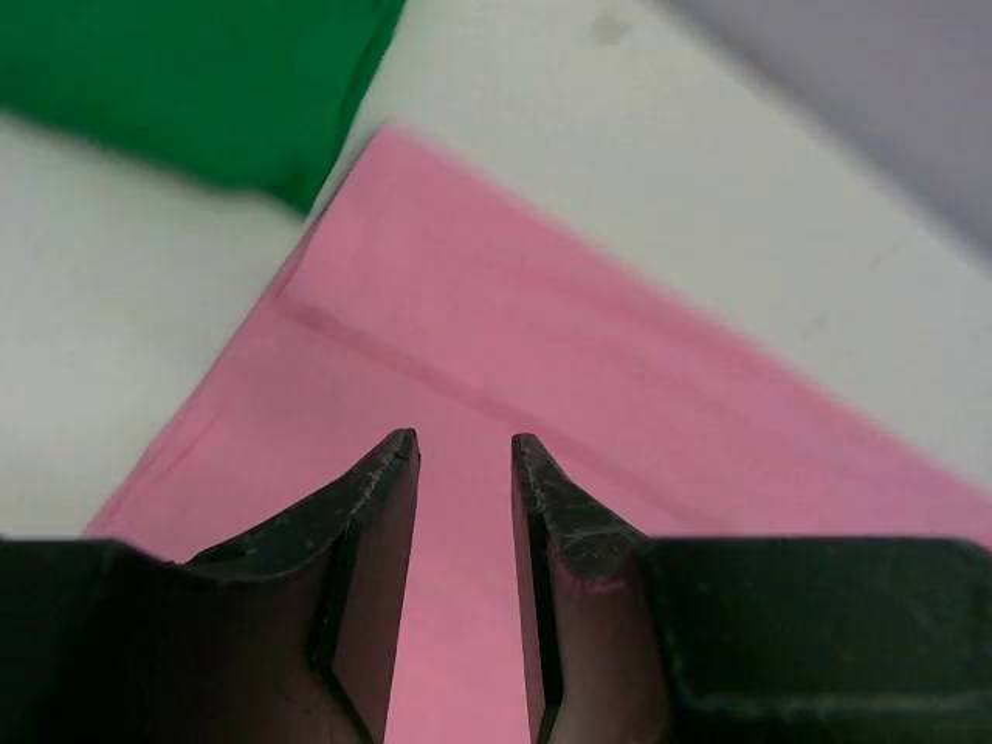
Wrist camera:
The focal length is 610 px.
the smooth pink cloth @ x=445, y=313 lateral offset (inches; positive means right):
-0.8
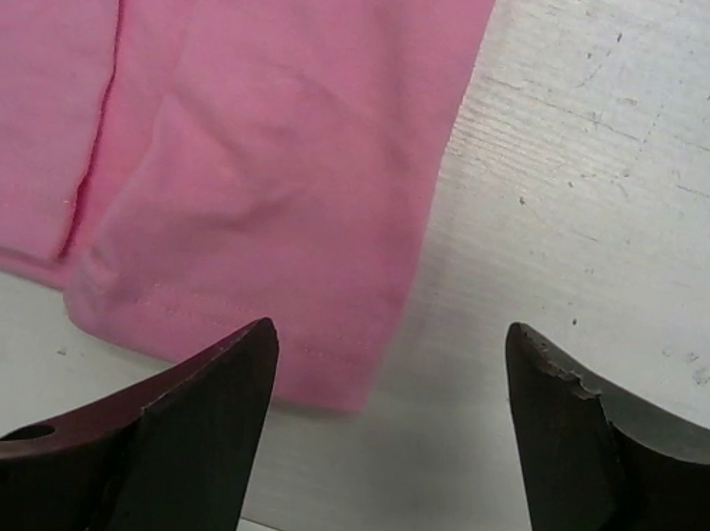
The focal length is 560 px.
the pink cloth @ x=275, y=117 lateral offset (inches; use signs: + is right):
-1.5
